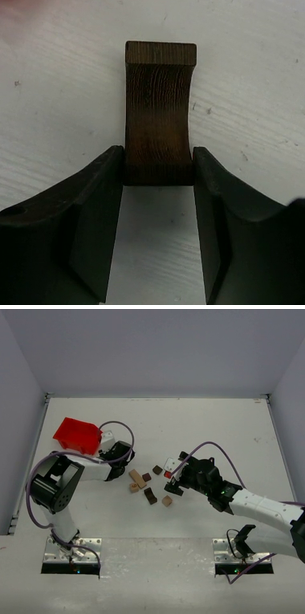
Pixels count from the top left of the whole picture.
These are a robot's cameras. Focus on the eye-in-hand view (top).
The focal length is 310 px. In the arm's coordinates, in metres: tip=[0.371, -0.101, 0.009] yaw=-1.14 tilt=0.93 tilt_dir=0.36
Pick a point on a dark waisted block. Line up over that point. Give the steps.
Dark waisted block: at (160, 94)
Going straight down, the gripper lands at: (154, 168)
Error right in the image ~ 0.001 m
Error up in the image ~ 0.034 m
Image right, in the arm's axes = (cos(yaw), sin(yaw)) = (cos(-1.14), sin(-1.14)) = (0.418, -0.909)
Image up, in the arm's axes = (-sin(yaw), cos(yaw)) = (0.909, 0.418)
Move = error right * image right + error up * image up = 0.001 * (0.418, -0.909) + 0.034 * (0.909, 0.418) = (0.031, 0.013) m
Target = tip + move = (0.371, -0.101) + (0.031, 0.013) = (0.402, -0.088) m
Distance to move = sqrt(0.031**2 + 0.013**2) = 0.034 m
Lined up before the move (within 0.02 m)? 0.034 >= 0.02, so no
